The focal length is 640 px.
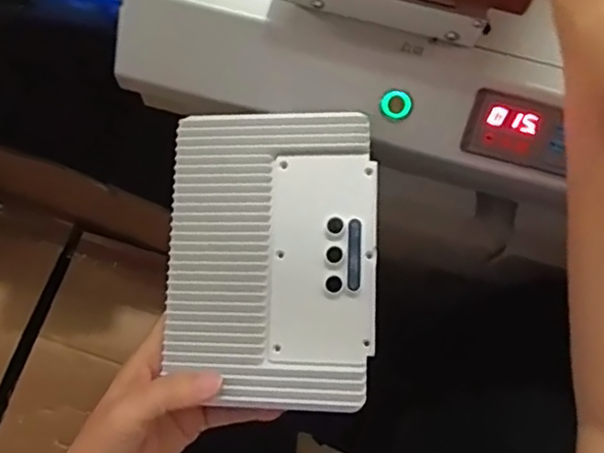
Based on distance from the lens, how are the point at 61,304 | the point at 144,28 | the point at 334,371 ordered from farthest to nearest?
the point at 61,304 → the point at 144,28 → the point at 334,371

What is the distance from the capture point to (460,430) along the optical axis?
28.05 inches

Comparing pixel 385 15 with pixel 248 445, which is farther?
pixel 248 445

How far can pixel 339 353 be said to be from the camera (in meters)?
0.393

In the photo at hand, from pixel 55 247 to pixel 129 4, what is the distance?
50.6 cm

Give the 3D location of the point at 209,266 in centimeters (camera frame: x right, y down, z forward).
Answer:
(-6.0, 2.6, 41.6)

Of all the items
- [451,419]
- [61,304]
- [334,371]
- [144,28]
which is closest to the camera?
[334,371]

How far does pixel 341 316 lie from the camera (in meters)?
0.396

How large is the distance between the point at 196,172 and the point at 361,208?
0.373 ft

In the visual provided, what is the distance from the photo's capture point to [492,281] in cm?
74.5

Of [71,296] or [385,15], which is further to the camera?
[71,296]

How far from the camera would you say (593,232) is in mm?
332

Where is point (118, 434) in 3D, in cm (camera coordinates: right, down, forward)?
(-11.0, 12.5, 38.5)

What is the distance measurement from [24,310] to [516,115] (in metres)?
0.683

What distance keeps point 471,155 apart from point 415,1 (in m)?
0.107

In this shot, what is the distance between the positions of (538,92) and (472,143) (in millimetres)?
51

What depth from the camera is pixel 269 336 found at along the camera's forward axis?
15.75 inches

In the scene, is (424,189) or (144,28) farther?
(424,189)

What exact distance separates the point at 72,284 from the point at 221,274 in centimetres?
51.4

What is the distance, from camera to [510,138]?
421 millimetres

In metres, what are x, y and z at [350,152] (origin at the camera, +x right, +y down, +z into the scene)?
(0.032, -0.048, 0.417)

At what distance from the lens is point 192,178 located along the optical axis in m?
0.428

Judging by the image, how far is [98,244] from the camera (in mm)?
872
